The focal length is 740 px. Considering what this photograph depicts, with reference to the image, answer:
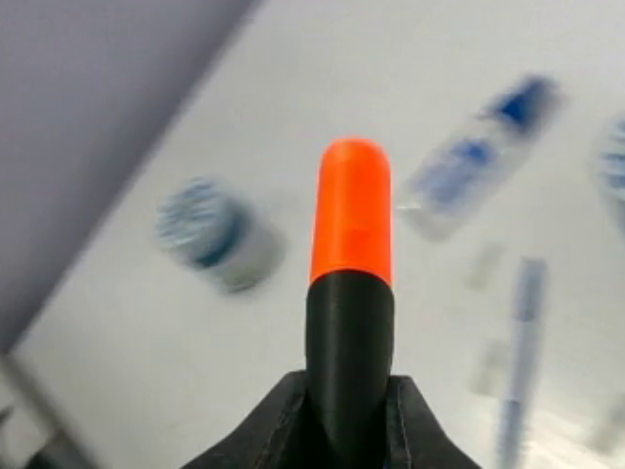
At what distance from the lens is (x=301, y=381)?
13.5 centimetres

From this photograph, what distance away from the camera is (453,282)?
0.468 meters

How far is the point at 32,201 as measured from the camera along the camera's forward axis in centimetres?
76.5

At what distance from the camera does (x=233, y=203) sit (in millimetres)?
554

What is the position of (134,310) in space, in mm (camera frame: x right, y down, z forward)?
(-156, 68, 660)

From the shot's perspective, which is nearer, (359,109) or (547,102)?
(547,102)

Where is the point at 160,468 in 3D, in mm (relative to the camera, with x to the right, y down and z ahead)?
(-112, 173, 542)

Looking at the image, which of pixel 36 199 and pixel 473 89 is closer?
pixel 473 89

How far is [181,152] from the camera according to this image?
29.41 inches

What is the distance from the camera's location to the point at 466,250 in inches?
18.69

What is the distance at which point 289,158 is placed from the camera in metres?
0.637

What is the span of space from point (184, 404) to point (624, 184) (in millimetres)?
360

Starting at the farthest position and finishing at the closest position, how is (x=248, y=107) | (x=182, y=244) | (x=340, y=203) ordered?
(x=248, y=107)
(x=182, y=244)
(x=340, y=203)

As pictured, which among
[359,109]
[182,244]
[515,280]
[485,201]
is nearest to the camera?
[515,280]

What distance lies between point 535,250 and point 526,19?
203mm

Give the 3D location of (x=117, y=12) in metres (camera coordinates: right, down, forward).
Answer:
(-0.191, -0.218, 0.766)

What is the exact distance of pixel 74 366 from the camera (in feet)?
2.211

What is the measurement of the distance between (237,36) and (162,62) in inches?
3.32

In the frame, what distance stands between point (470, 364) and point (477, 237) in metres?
0.089

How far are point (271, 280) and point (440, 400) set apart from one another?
0.191 metres

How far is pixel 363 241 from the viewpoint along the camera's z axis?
136 mm

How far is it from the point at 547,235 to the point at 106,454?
38.1cm

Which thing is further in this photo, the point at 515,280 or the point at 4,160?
the point at 4,160
